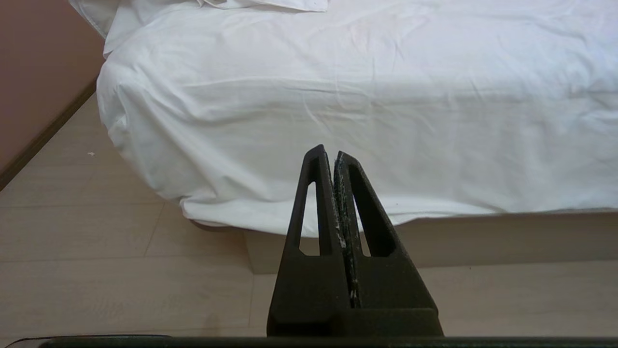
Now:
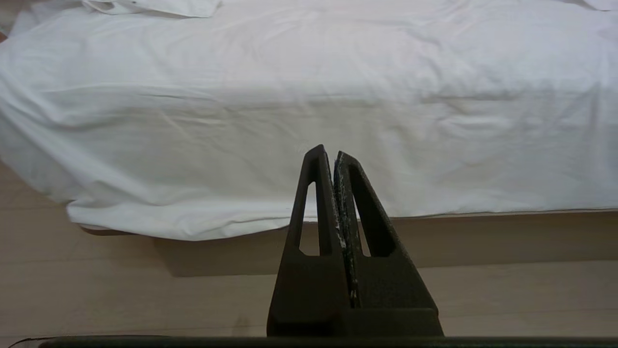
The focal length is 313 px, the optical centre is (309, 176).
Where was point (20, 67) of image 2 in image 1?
[162, 62]
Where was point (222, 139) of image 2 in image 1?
[359, 135]
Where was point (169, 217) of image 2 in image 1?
[287, 214]
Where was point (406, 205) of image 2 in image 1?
[530, 201]
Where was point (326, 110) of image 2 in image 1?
[471, 106]
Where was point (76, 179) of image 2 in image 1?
[203, 175]
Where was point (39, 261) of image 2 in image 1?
[114, 259]
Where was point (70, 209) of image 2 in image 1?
[186, 204]
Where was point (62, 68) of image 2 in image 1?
[203, 62]
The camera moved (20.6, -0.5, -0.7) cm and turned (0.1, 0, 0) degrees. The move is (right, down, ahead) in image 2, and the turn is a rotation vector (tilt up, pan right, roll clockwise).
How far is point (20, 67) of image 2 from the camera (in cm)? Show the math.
Same point in image 1: (162, 62)
Lens distortion: small
With the camera's turn undone = (162, 62) rotated by (-0.1, 0, 0) degrees = (162, 63)
Shift in x = 162 − 20 = 142 px
Pixels from centre = 162 − 309 = -147 px
Depth = (focal length × move right − pixels from centre × move ahead) / shift = (313 × 20.6 − (-147) × (-0.7)) / 142 = (6447.8 − 102.9) / 142 = 6344.9 / 142 = 44.7 cm
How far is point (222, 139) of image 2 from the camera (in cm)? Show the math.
Same point in image 1: (359, 135)
Lens distortion: small
With the camera's turn undone = (359, 135) rotated by (-0.1, 0, 0) degrees = (359, 136)
Shift in x = 359 − 222 = 137 px
Pixels from centre = 359 − 309 = 50 px
Depth = (focal length × move right − pixels from centre × move ahead) / shift = (313 × 20.6 − 50 × (-0.7)) / 137 = (6447.8 − (-35)) / 137 = 6482.8 / 137 = 47.3 cm
